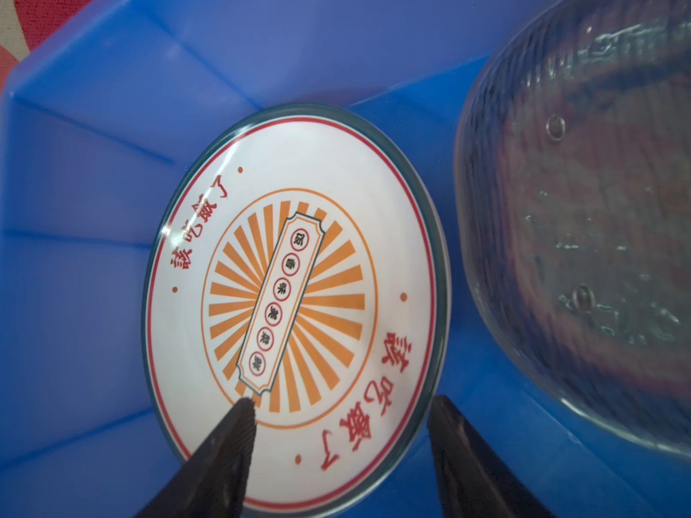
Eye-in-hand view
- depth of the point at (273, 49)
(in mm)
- Roughly 121 mm from the viewpoint.
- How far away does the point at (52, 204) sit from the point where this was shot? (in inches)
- 5.7 in, roughly.
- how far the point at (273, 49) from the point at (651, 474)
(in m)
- Close to 0.211 m.
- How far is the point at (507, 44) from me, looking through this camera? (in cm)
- Approximately 10.6 cm.
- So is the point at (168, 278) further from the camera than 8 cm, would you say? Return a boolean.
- true
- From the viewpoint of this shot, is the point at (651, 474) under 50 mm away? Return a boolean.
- false
